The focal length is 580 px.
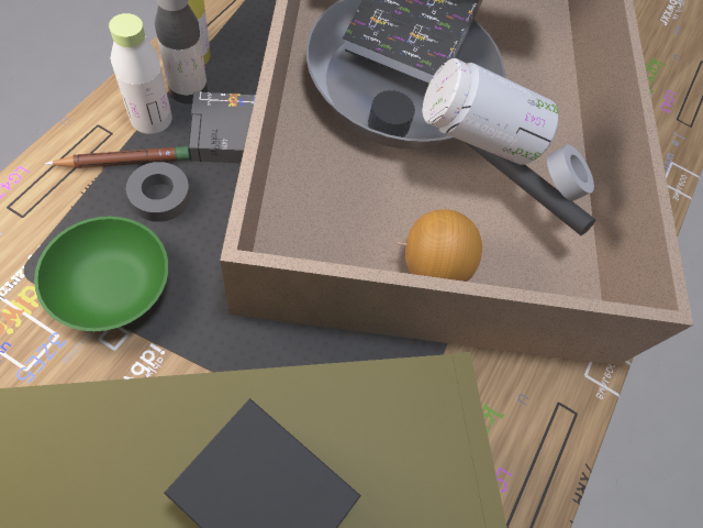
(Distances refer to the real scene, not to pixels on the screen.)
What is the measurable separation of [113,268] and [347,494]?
371 mm

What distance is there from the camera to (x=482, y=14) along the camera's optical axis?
80.4 cm

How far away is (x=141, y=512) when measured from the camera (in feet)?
1.08

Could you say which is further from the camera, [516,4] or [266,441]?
[516,4]

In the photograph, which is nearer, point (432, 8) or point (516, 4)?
point (432, 8)

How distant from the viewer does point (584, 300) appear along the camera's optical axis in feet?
1.61

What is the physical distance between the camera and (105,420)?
1.143 ft

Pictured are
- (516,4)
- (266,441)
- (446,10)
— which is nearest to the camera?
(266,441)

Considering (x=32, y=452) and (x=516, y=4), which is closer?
(x=32, y=452)

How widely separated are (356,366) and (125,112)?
1.483 feet

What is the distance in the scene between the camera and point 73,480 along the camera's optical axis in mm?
332

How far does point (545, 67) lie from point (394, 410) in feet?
1.91

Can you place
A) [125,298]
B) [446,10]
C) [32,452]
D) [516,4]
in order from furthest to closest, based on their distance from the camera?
1. [516,4]
2. [446,10]
3. [125,298]
4. [32,452]

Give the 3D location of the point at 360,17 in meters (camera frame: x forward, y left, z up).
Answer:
(0.697, -0.011, 0.296)

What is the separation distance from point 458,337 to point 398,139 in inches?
8.83

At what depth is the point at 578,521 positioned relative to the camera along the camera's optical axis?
54.60 inches

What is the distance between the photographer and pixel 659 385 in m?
1.57

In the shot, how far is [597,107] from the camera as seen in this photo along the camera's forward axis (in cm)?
70.2

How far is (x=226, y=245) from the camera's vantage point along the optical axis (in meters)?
0.47

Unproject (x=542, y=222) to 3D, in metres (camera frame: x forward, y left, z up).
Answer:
(0.663, -0.218, 0.047)

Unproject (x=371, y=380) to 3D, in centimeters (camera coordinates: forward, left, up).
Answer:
(38.0, -1.3, -7.6)

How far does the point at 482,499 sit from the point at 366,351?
234 millimetres

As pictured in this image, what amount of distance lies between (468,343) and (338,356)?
0.13m
